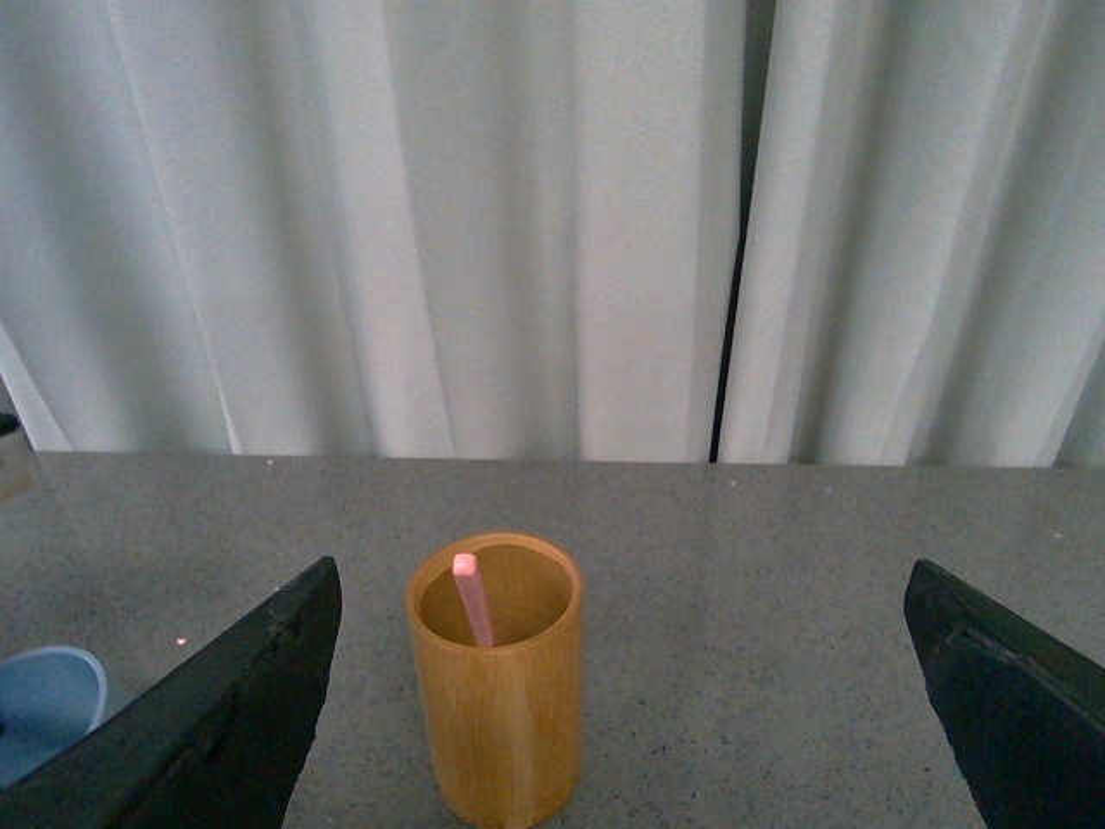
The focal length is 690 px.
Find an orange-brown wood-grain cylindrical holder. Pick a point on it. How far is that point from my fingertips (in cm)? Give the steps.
Where the fingertips would meet: at (608, 578), depth ≈ 10.0 cm
Orange-brown wood-grain cylindrical holder: at (505, 703), depth ≈ 29.6 cm
Ahead = object depth - fingertip depth = 29.6 - 10.0 = 19.6 cm
Right of the fingertips ≈ -2.9 cm
Down from the fingertips ≈ 9.8 cm
Total distance = √(ahead² + right² + down²) = √(19.6² + (-2.9)² + 9.8²) = 22.1 cm
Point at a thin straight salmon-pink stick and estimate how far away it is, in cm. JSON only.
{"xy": [467, 569], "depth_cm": 21.2}
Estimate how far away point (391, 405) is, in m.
0.628
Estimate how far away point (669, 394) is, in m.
0.603
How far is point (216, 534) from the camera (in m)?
0.555
